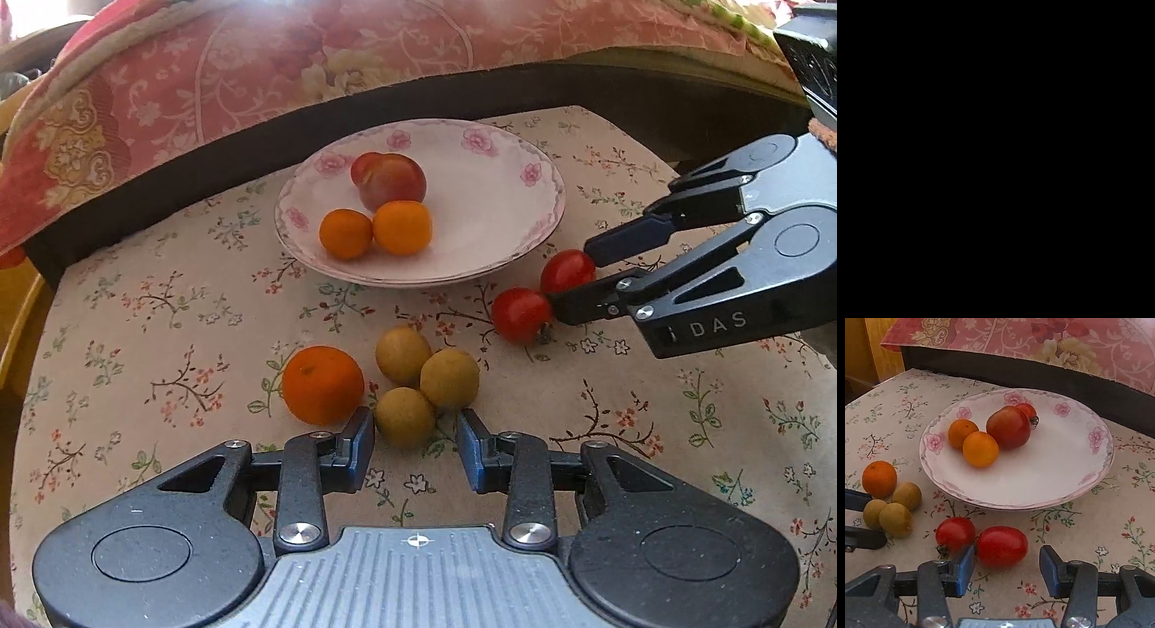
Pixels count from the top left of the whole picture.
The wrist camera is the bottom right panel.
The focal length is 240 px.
[request] Estimate the true distance between the round tomato at pixel x=1001, y=546 and the spot at x=939, y=599. [cm] Digits only.
[reply] 7.2
[request] Determine whether the spot at x=864, y=338 or the round tomato at pixel x=1001, y=546 is closer to the camera.
[reply] round tomato at pixel x=1001, y=546
[request] Given 10 centimetres, is the spot at x=849, y=501 nearer the camera than that?
[reply] no
[request] Is the gap between the camera and the spot at x=939, y=599 smaller than 10 centimetres?
[reply] yes
[request] Guess how far the spot at x=1088, y=581 is from the lens. [cm] Digits only.
[reply] 7.8
[request] Of the spot at x=1094, y=331 and the spot at x=1048, y=368, which is a longer way from the camera?
[reply] spot at x=1048, y=368
[request] Guess how far the spot at x=945, y=431 is from the lens. [cm] Digits only.
[reply] 25.4
